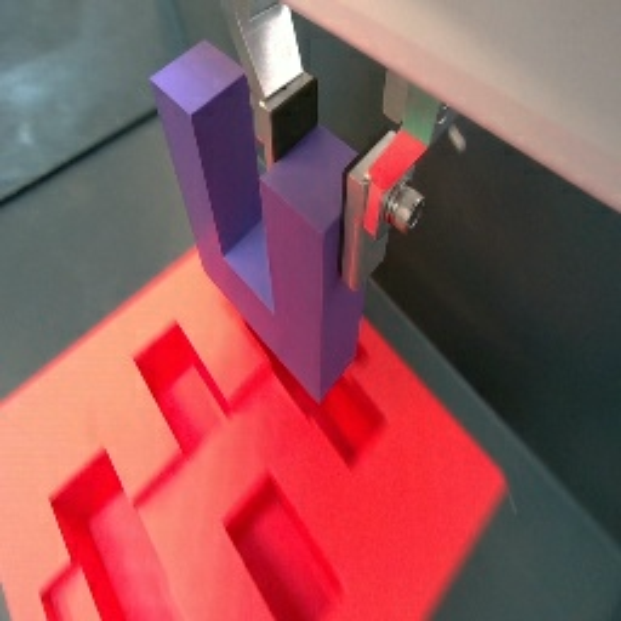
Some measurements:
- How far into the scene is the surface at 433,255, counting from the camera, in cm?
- I'd say 29.0 cm.
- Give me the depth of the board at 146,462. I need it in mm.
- 219 mm or so.
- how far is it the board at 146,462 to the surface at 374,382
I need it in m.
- Just about 0.142 m.
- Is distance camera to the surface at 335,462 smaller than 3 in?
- No.
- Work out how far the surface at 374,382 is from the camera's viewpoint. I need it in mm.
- Around 240 mm.
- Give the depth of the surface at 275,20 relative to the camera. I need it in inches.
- Approximately 5.1 in.
